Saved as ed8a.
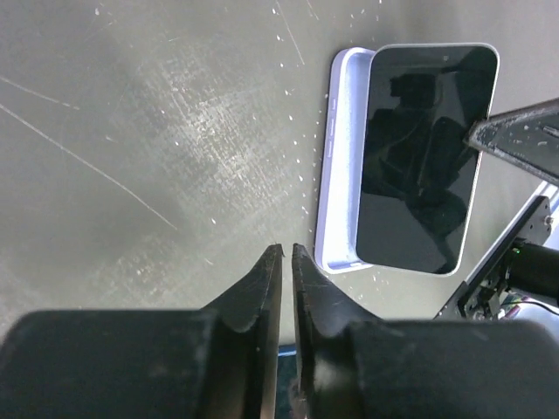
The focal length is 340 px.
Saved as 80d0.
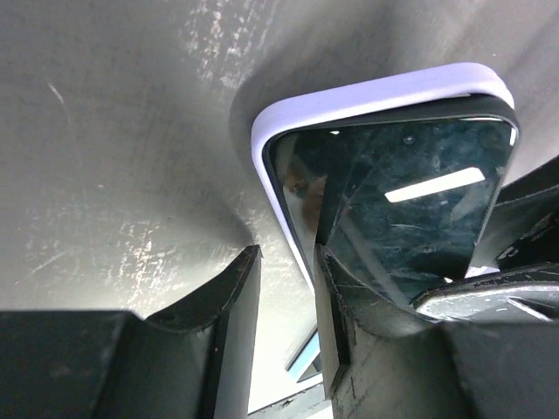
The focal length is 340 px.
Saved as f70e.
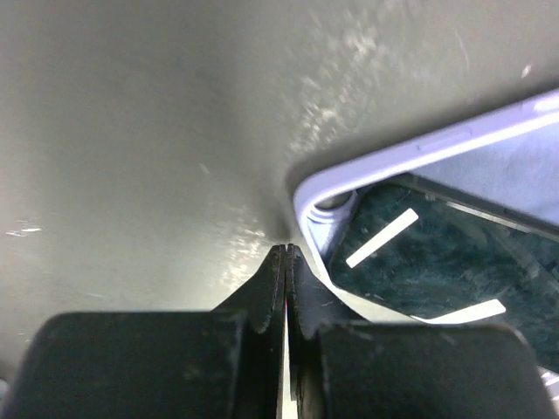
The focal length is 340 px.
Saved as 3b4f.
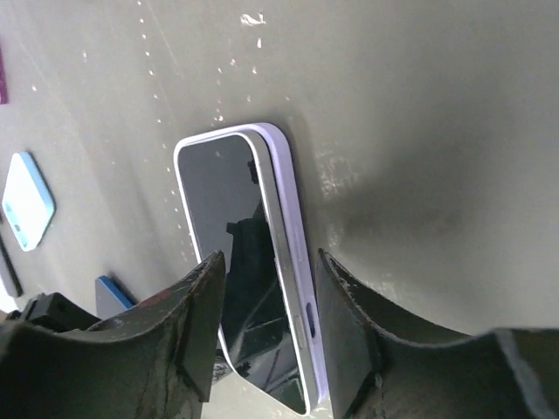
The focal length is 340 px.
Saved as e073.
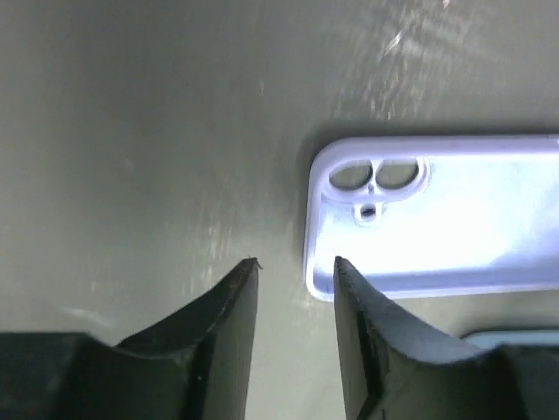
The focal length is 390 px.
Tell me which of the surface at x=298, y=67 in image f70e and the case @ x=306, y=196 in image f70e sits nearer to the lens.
surface at x=298, y=67 in image f70e
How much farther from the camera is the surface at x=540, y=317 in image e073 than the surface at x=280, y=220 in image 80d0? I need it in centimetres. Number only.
8.1
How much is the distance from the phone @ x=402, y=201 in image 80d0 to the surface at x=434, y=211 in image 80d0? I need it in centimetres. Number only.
1.4
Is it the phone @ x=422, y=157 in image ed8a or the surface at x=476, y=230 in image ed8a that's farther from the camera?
surface at x=476, y=230 in image ed8a
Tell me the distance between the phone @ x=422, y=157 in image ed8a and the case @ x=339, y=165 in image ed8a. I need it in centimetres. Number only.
5.3
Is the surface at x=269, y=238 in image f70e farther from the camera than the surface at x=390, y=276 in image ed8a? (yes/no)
No.
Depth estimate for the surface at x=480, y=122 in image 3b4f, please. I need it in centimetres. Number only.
10.8
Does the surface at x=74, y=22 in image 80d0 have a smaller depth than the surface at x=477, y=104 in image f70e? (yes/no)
Yes.
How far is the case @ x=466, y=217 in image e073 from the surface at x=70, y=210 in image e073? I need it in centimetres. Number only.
15.8
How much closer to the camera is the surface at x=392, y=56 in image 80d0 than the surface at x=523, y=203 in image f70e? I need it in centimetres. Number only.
2.6
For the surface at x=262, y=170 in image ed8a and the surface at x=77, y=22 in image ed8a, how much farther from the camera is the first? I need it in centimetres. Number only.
6.5
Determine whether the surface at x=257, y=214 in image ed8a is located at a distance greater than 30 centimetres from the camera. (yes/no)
No.
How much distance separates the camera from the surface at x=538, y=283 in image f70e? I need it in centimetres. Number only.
15.0
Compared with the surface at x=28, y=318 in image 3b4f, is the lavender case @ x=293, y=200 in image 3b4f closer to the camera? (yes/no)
Yes.
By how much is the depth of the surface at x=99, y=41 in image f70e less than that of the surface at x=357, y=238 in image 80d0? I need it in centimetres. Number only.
4.8
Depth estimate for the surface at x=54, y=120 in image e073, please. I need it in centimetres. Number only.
12.5
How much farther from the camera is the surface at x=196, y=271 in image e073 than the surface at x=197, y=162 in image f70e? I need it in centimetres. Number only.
5.6
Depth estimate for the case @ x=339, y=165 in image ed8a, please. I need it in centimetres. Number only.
23.2
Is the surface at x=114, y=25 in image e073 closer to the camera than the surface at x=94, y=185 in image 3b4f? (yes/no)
Yes.
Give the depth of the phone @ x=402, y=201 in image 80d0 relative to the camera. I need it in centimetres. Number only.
11.9
